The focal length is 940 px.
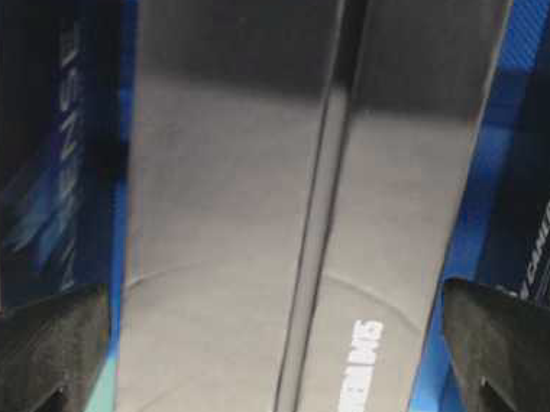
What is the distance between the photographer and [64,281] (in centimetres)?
21.4

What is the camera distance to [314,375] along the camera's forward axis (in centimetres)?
16.5

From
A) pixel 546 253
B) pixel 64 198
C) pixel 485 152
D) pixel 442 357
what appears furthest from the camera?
pixel 442 357

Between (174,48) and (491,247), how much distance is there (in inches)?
4.91

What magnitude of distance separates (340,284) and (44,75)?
0.070 metres

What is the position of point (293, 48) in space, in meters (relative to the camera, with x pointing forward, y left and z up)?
(0.140, -0.003, 0.023)

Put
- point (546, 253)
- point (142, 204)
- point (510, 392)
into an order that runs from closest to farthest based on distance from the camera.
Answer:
point (510, 392) < point (142, 204) < point (546, 253)

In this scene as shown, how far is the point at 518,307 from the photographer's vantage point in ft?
0.441

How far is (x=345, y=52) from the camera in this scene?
141 millimetres

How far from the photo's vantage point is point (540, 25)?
0.226 meters

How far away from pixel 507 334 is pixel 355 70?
45 mm

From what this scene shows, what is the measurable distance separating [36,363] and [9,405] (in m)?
0.010

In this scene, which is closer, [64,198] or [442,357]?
[64,198]

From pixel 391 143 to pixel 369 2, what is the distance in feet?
0.072

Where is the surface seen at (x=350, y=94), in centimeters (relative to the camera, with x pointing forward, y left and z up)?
(14.3, -1.1, 1.7)

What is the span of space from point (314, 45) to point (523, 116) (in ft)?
0.350

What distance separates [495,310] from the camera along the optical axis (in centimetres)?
13.4

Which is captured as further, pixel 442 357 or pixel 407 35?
pixel 442 357

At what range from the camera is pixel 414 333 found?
160 mm

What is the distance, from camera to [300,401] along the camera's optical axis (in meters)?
0.167

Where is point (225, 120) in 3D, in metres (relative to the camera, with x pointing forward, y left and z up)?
(0.146, 0.008, 0.013)

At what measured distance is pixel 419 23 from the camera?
137 millimetres
